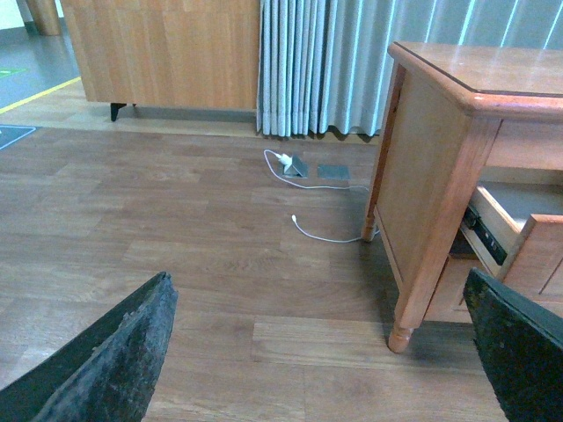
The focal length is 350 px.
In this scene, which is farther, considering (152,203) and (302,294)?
(152,203)

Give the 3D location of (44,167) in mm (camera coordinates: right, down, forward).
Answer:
(-900, -185, 1321)

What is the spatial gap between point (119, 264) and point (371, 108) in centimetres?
123.2

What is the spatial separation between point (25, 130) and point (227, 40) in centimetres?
102.6

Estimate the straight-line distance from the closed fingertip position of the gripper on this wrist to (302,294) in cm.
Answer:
76.0

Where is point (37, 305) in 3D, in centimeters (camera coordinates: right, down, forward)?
(-55.0, 20.1, 78.3)

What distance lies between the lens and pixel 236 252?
0.958m

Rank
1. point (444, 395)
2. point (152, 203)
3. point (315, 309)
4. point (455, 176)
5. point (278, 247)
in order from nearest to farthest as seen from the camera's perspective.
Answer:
point (455, 176), point (444, 395), point (315, 309), point (278, 247), point (152, 203)

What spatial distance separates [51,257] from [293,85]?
44.07 inches

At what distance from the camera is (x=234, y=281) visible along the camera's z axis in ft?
2.852

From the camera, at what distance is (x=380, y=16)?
1.411 m

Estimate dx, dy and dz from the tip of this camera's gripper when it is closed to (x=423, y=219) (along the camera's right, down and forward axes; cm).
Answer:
(21.3, -1.3, 44.8)

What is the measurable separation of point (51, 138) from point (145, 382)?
5.964ft

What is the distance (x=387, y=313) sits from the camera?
79.5 centimetres

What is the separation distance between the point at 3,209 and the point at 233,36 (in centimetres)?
108.7

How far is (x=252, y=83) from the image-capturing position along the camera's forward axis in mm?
1623

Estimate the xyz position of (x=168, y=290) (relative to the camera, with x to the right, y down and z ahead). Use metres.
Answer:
(-0.030, 0.020, 0.093)

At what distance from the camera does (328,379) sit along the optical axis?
25.79 inches

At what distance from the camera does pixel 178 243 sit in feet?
3.229

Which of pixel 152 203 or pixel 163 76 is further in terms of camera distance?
pixel 163 76

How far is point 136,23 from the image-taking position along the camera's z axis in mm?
1494

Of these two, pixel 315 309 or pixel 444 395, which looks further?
pixel 315 309

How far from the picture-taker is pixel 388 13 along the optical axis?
4.592 feet

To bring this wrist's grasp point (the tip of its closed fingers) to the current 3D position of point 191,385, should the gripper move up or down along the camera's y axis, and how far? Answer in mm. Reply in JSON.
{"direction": "down", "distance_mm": 290}

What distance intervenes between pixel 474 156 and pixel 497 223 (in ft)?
0.288

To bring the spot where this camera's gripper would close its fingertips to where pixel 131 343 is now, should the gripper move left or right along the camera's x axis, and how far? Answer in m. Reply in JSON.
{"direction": "left", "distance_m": 0.043}

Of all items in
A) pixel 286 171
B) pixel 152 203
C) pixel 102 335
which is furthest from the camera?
pixel 286 171
